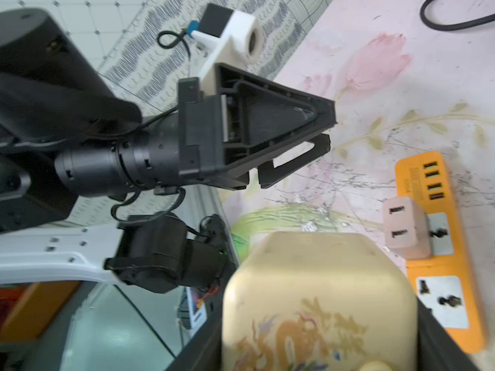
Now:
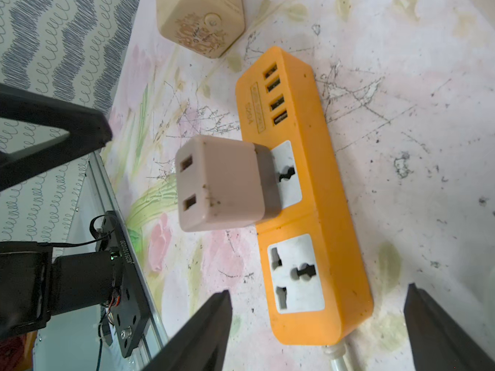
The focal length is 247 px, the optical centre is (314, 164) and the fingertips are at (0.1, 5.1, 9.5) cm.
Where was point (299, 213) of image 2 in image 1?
[450, 261]
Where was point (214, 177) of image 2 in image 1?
[415, 223]
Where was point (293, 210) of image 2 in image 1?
[444, 258]
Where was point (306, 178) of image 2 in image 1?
[459, 240]
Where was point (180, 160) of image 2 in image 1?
[391, 206]
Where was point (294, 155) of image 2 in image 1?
[448, 223]
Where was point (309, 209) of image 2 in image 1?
[459, 261]
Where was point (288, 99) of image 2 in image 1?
[446, 187]
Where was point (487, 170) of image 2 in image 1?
out of view
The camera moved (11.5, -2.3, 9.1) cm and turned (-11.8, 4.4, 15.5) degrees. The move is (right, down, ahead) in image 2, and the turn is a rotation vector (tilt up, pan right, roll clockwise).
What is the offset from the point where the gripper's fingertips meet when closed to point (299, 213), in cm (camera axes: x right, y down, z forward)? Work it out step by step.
Match in image 1: (450, 261)
Lens distortion: small
Without the rotation = (450, 261) rotated by (11.8, -4.4, -15.5) degrees = (434, 170)
Disparity in x = 434 − 299 = 135 px
Pixels from centre = 434 − 314 = 120 px
Depth = (focal length × move right − pixels from centre × move ahead) ÷ disparity = (247 × 11.5 − 120 × 9.1) ÷ 135 = (2840.5 − 1092) ÷ 135 = 1748.5 ÷ 135 = 13.0 cm
Right of the camera ≈ -0.8 cm
Down from the camera ≈ 2.4 cm
From the fingertips = (right, down, depth) − fingertips = (-0.8, 2.4, 13.0) − (0.1, 5.1, 9.5) = (-0.9, -2.7, 3.5) cm
Between the fingers? no
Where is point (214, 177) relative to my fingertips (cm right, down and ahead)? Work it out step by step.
Match in image 1: (415, 223)
Lens distortion: small
Without the rotation = (415, 223) rotated by (11.8, -4.4, -15.5) degrees = (397, 146)
Disparity in x = 397 − 214 = 183 px
Pixels from centre = 397 − 314 = 83 px
Depth = (focal length × move right − pixels from centre × move ahead) ÷ disparity = (247 × 11.5 − 83 × 9.1) ÷ 183 = (2840.5 − 755.3) ÷ 183 = 2085.2 ÷ 183 = 11.4 cm
Right of the camera = (x − centre x) × depth ÷ focal length = (214 − 314) × 11.4 ÷ 247 = -4.6 cm
Down from the camera = (y − centre y) × depth ÷ focal length = (177 − 164) × 11.4 ÷ 247 = 0.6 cm
From the fingertips = (right, down, depth) − fingertips = (-4.6, 0.6, 11.4) − (0.1, 5.1, 9.5) = (-4.7, -4.5, 1.9) cm
Between the fingers? no
